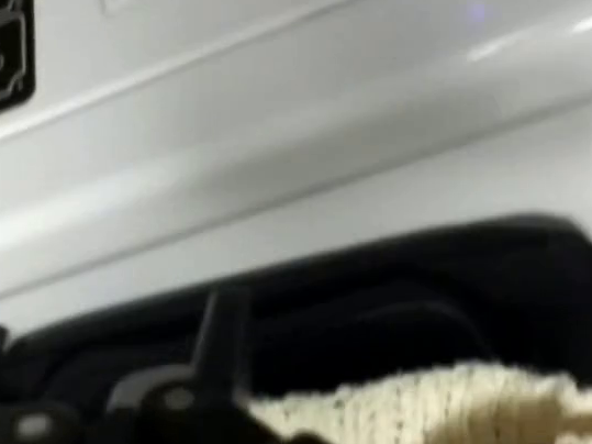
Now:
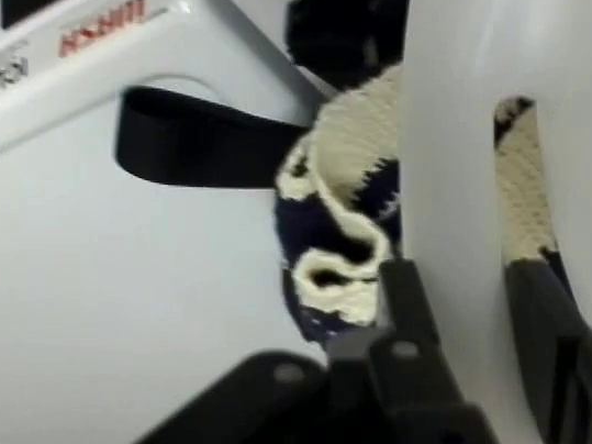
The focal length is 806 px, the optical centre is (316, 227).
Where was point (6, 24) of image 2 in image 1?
out of view
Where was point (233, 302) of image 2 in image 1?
out of view
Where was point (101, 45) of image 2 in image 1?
out of view
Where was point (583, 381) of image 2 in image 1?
on the gripper
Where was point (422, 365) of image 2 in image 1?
on the gripper
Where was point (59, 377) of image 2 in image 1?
out of view
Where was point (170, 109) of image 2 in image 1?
out of view
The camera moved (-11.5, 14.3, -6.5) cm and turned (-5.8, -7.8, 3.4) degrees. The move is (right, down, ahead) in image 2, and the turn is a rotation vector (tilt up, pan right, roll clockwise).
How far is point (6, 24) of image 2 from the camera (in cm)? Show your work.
Same point in image 1: out of view, so can't triangulate
Estimated depth ≈ 48.7 cm
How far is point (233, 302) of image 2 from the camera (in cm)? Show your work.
Same point in image 1: out of view, so can't triangulate
Estimated depth ≈ 74.1 cm
